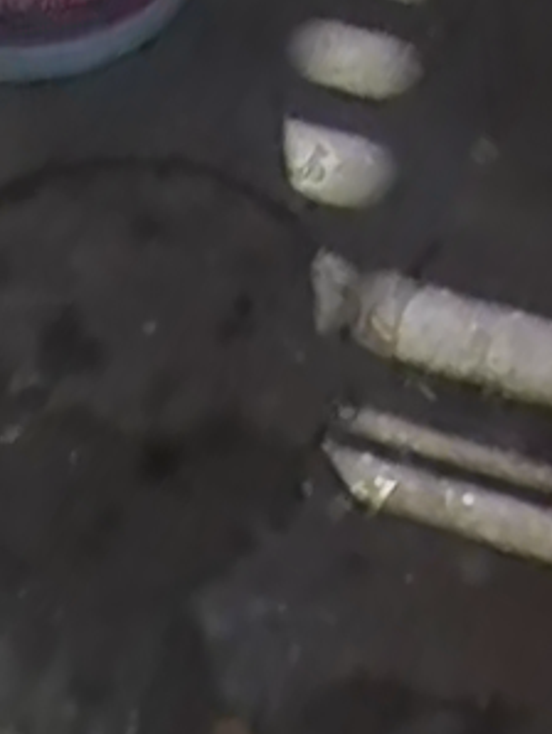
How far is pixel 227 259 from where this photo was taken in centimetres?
74.2

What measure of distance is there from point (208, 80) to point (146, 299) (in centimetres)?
14.7

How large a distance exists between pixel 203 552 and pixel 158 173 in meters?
0.231

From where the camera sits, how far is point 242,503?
668 mm

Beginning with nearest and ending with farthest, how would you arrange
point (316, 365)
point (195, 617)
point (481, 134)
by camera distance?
point (195, 617)
point (316, 365)
point (481, 134)

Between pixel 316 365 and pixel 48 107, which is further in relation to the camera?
pixel 48 107

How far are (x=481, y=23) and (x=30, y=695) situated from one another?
47.7 cm

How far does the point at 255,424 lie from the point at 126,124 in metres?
0.203

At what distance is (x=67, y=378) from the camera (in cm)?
69.7

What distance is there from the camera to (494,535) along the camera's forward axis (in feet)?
2.184

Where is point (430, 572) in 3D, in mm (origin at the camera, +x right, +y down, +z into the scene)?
(70, 92, 651)

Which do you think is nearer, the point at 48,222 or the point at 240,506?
the point at 240,506

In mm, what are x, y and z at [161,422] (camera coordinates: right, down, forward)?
(-56, 26, 692)

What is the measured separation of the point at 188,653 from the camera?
0.631m

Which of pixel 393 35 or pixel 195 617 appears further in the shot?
pixel 393 35

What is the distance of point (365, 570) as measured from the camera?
64.9cm

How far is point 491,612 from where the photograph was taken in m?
0.641

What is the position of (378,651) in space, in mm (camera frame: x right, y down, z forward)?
(45, 122, 629)

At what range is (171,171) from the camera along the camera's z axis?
769mm

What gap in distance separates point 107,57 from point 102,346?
0.173 m

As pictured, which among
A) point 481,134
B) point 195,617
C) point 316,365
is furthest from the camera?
point 481,134

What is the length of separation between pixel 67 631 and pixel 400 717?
14.8 cm

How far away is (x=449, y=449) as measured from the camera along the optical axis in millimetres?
685
